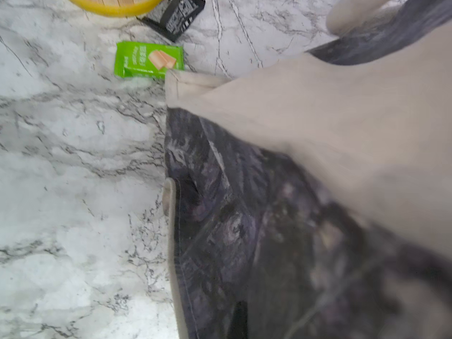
[request] Give the true size of the green packet at pixel <143, 59> along its longest axis. Use mm. No need to be exact.
[reply] 79 millimeters.
[request] need width of the green packet at pixel <143, 59>
Use mm. No need to be exact.
[reply] 43 millimeters.
[request] How far away does the black packet at pixel <169, 19> sit from the point where this was shot (mm)? No need to be exact.
[reply] 306 millimeters.
